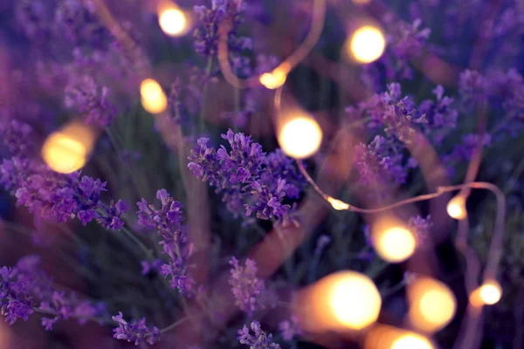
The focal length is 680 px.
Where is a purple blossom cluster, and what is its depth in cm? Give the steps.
Location: (248, 176)
Endpoints: (194, 149), (297, 196)
Span in the image = √((297 - 194)² + (196 - 149)²) = 113 px
Real span ≈ 4.7 cm
Depth = focal length · real span / span in the image = 680 · 4.7 / 113 = 28.3 cm
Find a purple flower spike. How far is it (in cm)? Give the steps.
Location: (134, 331)
Endpoints: (113, 319), (159, 338)
Span in the image = √((159 - 113)² + (338 - 319)²) = 50 px
Real span ≈ 2.1 cm
Depth = focal length · real span / span in the image = 680 · 2.1 / 50 = 28.6 cm
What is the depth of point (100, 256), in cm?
39.6
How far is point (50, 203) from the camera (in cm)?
27.6
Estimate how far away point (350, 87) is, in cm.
41.3
